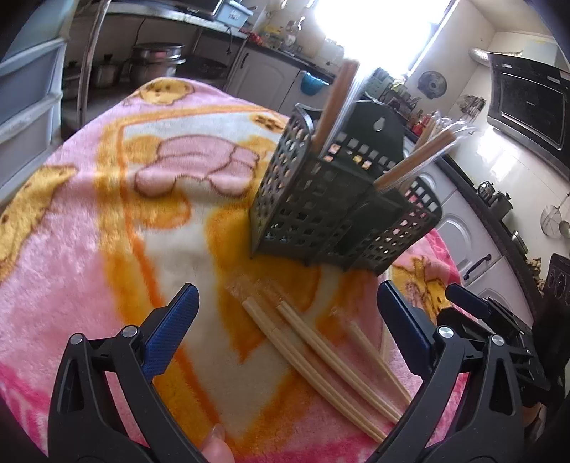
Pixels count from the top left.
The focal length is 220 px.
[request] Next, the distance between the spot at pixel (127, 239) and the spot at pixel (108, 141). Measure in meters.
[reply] 0.163 meters
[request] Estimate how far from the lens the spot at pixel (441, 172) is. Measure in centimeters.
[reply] 82.8 centimeters
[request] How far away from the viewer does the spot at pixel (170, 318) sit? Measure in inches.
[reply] 3.1 inches
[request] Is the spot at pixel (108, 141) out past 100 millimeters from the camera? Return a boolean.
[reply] True
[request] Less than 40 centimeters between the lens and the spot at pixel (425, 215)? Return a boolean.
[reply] True
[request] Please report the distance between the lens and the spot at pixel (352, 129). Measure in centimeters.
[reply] 19.1 centimeters
